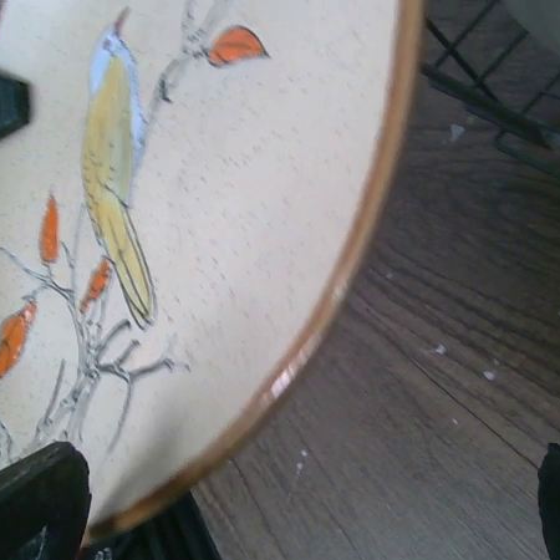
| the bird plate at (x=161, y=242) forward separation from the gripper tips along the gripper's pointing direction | 4 centimetres. |
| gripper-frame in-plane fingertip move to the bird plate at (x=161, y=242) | Left by 4 centimetres; up by 3 centimetres. |
